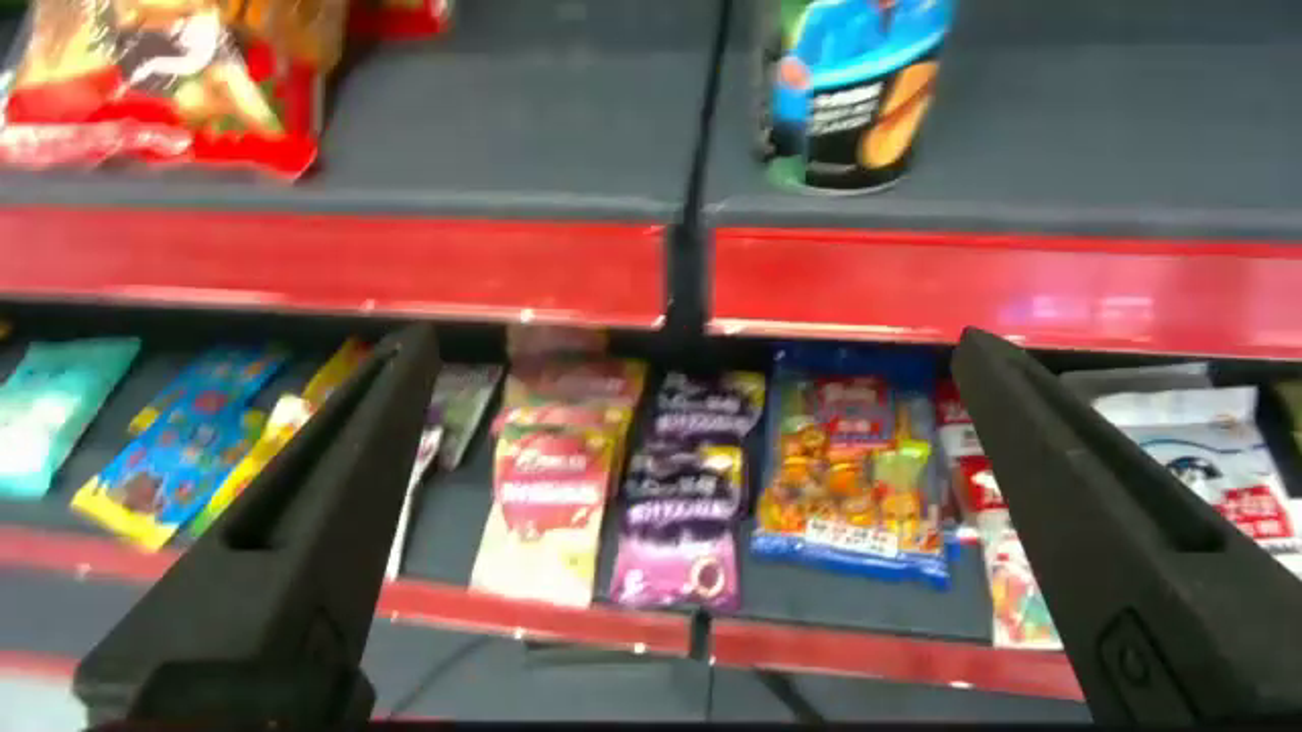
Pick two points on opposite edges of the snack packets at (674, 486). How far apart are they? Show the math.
Physical span ~ 11.3 cm
Edges: (625, 480), (744, 495)
Apparent span = sqrt((744 - 625)**2 + (495 - 480)**2) = 120 px
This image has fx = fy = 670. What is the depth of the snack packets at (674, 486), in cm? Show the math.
Depth = focal length * physical span / apparent span = 670 * 11.3 / 120 = 63.1 cm
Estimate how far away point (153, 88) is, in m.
0.292
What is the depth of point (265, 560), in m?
0.076
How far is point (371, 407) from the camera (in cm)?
9.9
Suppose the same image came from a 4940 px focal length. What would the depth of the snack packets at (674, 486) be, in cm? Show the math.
Depth = focal length * physical span / apparent span = 4940 * 11.3 / 120 = 465.2 cm
